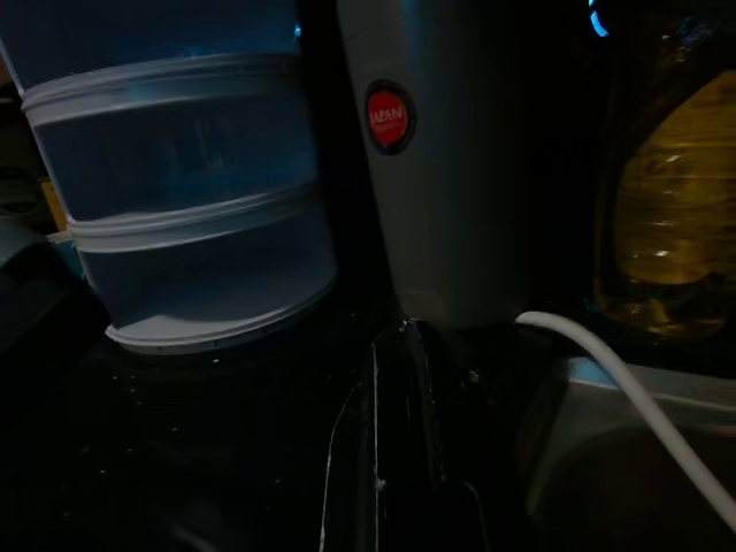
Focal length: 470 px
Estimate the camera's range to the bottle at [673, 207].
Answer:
about 29.7 cm
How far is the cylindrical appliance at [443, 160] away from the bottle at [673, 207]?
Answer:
about 15.0 cm
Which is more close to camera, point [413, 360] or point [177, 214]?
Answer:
point [413, 360]
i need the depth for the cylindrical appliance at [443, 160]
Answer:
about 29.9 cm
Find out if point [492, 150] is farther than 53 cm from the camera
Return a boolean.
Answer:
false
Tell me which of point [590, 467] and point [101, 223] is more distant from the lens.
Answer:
point [101, 223]
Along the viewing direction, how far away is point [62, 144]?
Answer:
about 35.6 cm
